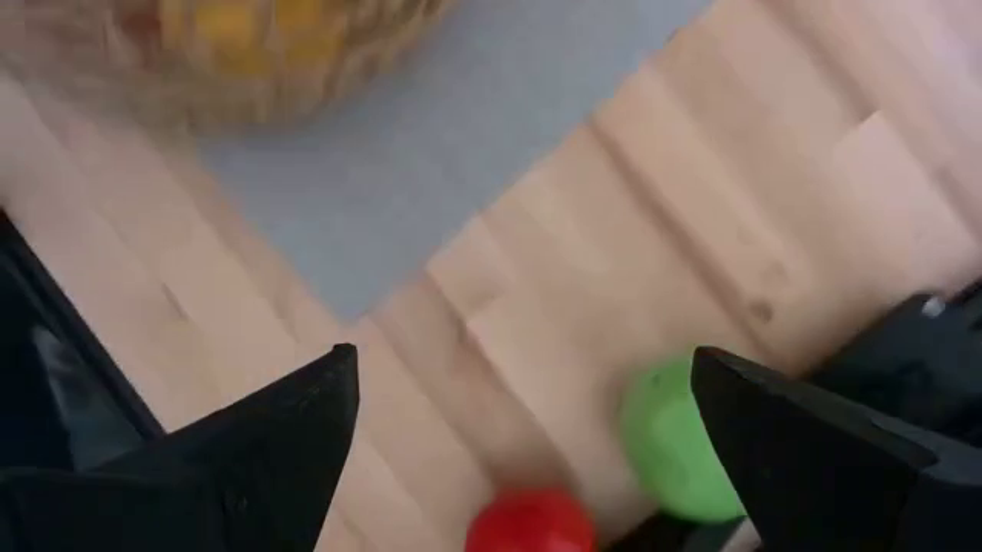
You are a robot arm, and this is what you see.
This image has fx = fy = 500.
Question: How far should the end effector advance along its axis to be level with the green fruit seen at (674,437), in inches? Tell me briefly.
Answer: Around 3.9 inches forward.

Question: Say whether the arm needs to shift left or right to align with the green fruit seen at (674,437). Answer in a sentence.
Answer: The answer is right.

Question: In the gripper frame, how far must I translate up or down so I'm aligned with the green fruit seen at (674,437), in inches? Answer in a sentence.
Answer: It's 3.9 inches down.

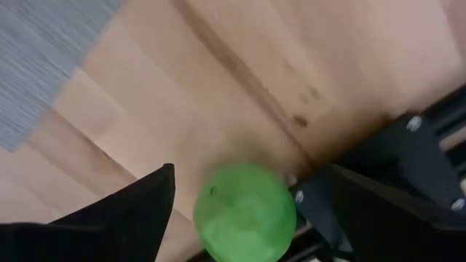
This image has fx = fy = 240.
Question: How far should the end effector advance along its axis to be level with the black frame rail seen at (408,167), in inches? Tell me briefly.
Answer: Around 3.1 inches forward.

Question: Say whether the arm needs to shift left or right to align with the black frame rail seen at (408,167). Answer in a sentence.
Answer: The answer is right.

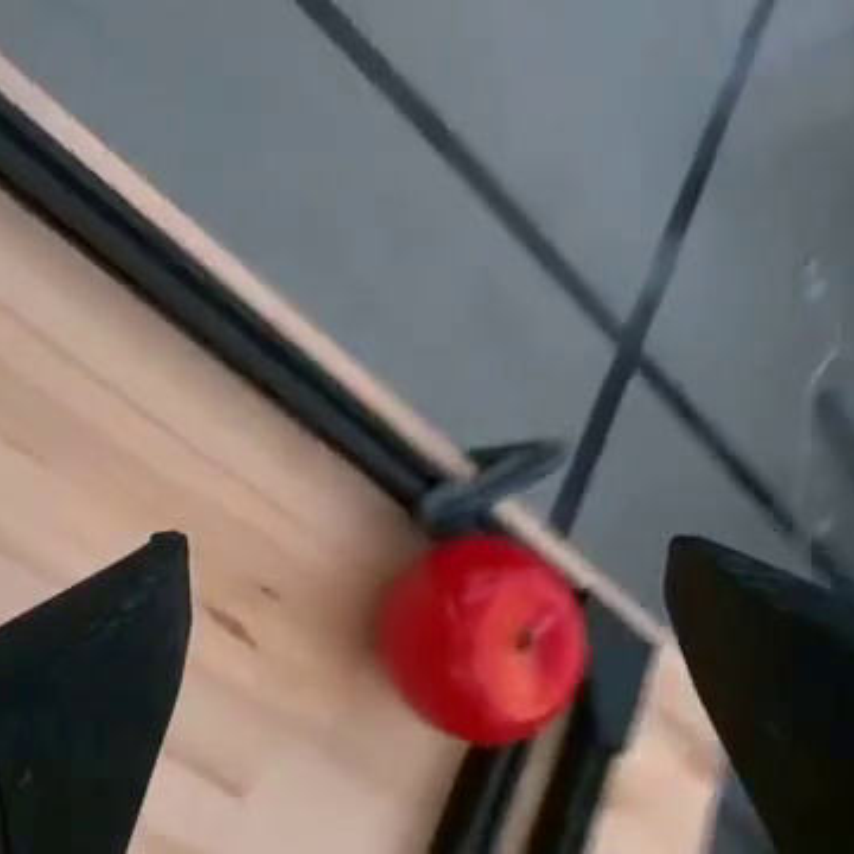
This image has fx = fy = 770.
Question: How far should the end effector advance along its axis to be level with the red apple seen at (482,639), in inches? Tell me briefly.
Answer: Around 5.8 inches forward.

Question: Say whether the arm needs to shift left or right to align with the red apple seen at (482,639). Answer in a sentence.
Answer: The answer is right.

